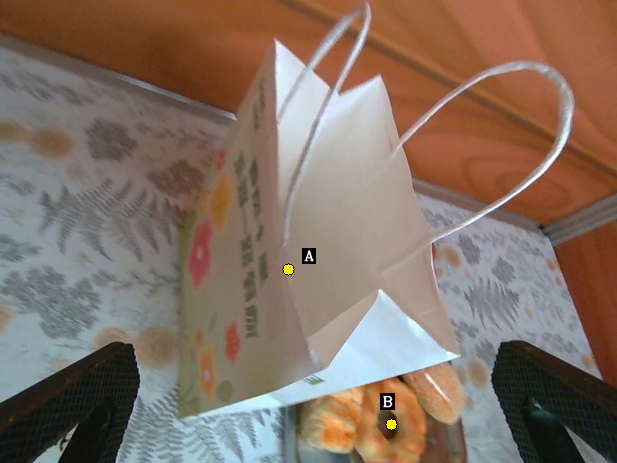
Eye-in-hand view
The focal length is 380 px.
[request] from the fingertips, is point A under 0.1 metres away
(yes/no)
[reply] yes
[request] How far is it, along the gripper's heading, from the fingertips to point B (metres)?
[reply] 0.230
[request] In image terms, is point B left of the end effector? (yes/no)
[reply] no
